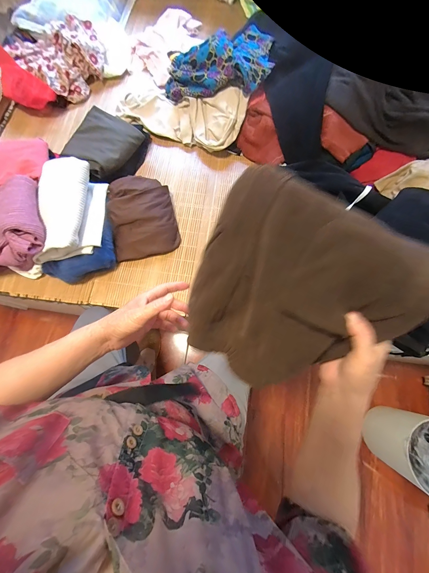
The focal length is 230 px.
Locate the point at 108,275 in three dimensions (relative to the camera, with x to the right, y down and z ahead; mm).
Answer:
(-322, -32, 708)

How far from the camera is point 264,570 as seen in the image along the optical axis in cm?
21.3

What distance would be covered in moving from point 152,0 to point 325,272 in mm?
1548

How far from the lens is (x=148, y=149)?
0.836m

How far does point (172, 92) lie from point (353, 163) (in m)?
0.651

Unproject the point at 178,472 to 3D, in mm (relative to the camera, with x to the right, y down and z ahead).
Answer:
(-40, 207, 260)

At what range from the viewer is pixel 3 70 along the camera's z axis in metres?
0.766

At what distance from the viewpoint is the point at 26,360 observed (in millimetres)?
314

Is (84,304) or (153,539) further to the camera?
(84,304)

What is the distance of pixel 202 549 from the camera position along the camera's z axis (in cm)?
19.5

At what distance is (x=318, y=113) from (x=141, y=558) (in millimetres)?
954

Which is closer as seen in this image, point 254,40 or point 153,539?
point 153,539

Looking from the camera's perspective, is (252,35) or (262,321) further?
(252,35)

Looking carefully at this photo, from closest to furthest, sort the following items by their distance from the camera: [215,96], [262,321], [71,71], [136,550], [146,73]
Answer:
[136,550], [262,321], [215,96], [71,71], [146,73]

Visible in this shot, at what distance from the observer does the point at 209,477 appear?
0.891 feet

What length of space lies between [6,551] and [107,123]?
95.2cm

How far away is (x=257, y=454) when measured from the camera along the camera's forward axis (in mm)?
903

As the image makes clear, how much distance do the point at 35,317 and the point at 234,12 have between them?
1.691 metres

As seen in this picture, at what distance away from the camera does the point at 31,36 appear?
0.891 meters

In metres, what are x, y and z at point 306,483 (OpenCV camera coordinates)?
(0.125, 0.265, 0.315)

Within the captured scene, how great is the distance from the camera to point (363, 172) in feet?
2.391

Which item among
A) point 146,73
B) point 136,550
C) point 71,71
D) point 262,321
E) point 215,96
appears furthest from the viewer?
point 146,73

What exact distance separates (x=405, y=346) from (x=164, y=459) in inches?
25.08
